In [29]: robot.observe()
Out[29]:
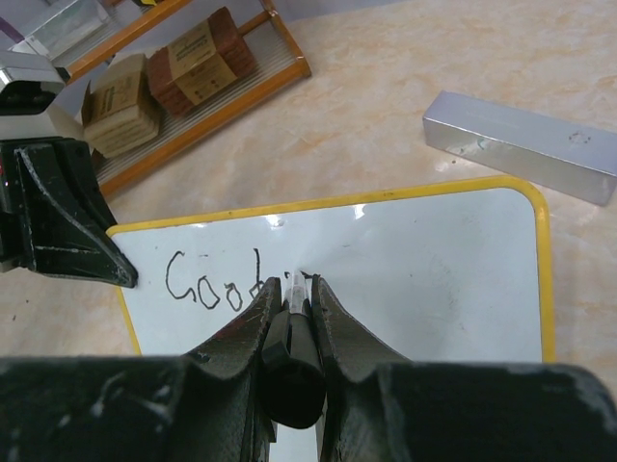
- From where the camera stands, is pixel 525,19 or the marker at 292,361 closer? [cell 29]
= marker at 292,361
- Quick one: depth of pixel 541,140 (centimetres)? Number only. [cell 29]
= 31.1
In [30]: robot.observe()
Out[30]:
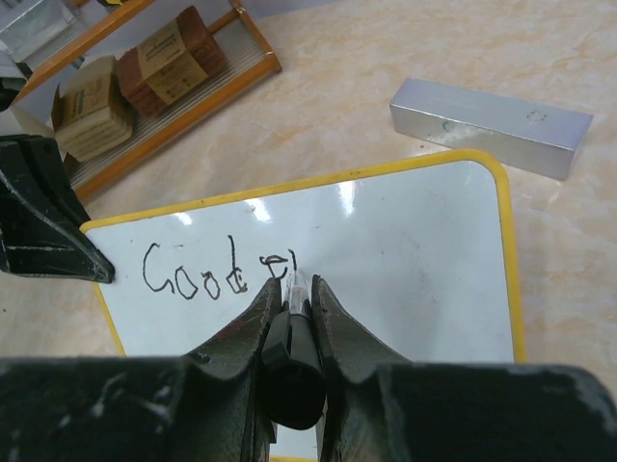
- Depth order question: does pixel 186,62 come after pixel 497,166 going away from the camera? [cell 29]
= Yes.
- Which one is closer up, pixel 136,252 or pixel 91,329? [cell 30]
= pixel 136,252
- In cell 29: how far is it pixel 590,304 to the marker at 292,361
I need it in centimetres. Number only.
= 29.9
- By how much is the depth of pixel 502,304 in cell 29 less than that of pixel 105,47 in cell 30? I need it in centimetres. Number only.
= 41.7
